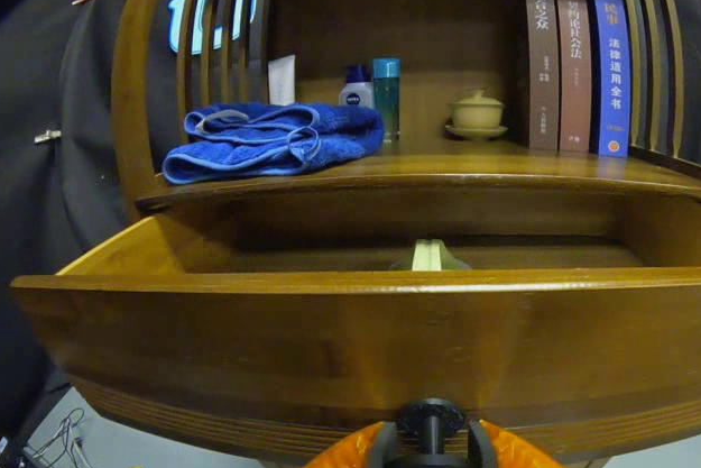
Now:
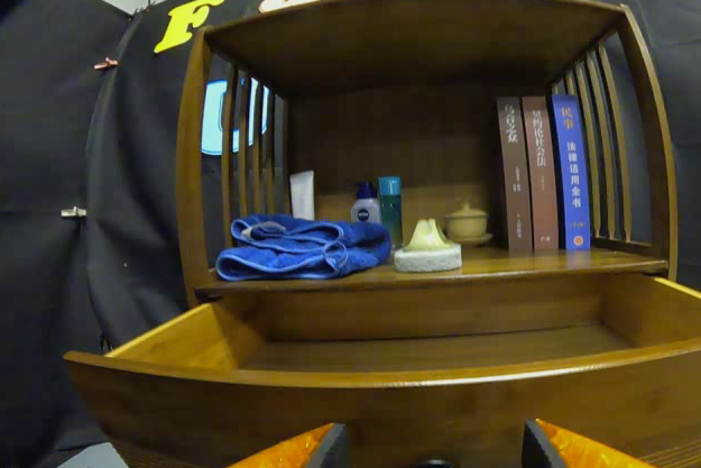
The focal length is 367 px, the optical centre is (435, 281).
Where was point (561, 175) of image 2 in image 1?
[599, 72]
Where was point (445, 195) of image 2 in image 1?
[454, 83]
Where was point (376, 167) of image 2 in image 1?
[371, 53]
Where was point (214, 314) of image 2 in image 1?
[160, 227]
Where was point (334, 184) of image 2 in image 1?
[320, 71]
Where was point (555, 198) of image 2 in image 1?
[590, 94]
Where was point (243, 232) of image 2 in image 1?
[197, 125]
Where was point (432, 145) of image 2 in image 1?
[441, 30]
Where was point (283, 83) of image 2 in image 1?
out of view
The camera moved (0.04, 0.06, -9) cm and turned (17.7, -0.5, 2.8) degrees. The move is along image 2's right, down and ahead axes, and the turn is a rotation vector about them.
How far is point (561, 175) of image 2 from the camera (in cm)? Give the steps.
Same point in image 1: (599, 72)
Lens distortion: too large to triangulate
Depth by eye ~ 48.5 cm
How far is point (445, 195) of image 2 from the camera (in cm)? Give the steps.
Same point in image 1: (454, 83)
Lens distortion: too large to triangulate
Depth by eye ~ 67.0 cm
